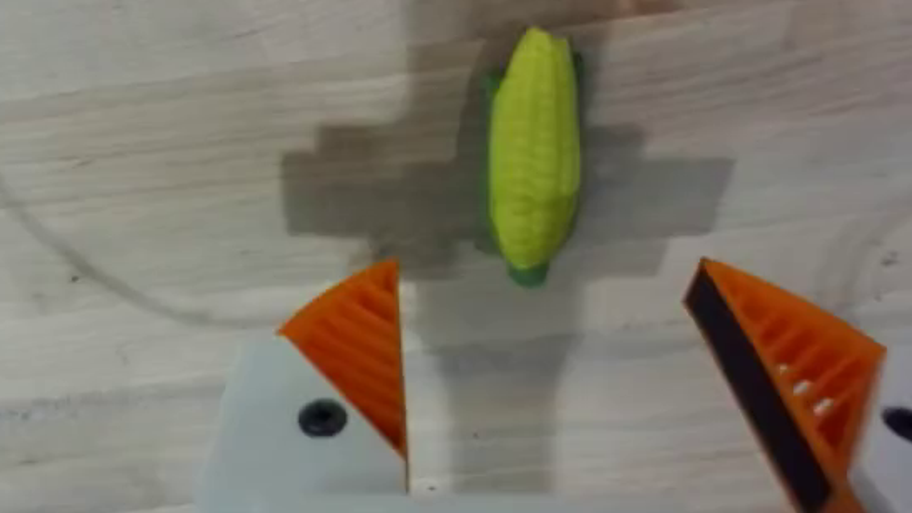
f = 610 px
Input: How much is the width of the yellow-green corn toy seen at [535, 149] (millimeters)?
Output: It measures about 33 mm.
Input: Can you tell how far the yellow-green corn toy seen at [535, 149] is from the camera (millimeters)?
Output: Its depth is about 203 mm.
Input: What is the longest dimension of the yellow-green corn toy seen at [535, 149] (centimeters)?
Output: Roughly 9.2 cm at its longest.
